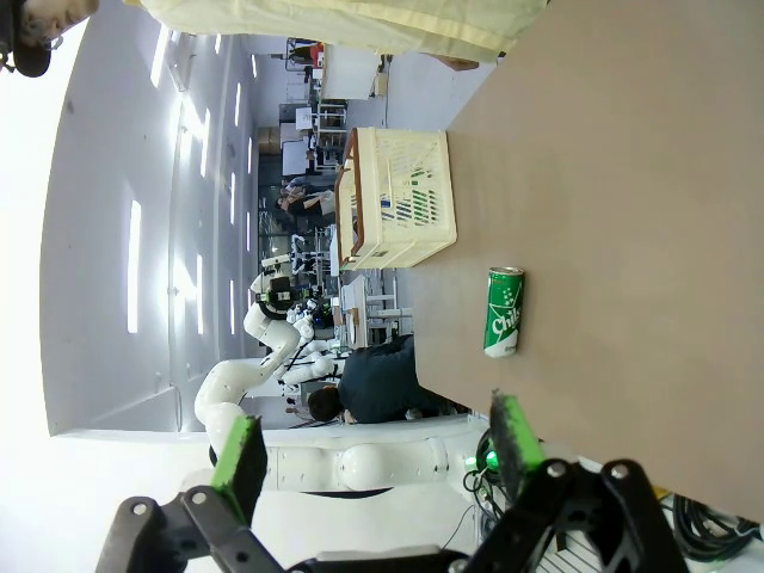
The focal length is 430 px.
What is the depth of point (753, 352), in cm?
24.9
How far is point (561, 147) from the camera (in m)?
0.500
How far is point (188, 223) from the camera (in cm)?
399.1
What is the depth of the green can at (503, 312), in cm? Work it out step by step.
Actual span ≈ 4.9 cm
Edge pixels: (487, 311), (519, 313)
Apparent span = √((519 - 487)² + (313 - 311)²) = 32 px
Distance from the camera = focal length × actual span / apparent span = 430 × 4.9 / 32 = 65.8 cm
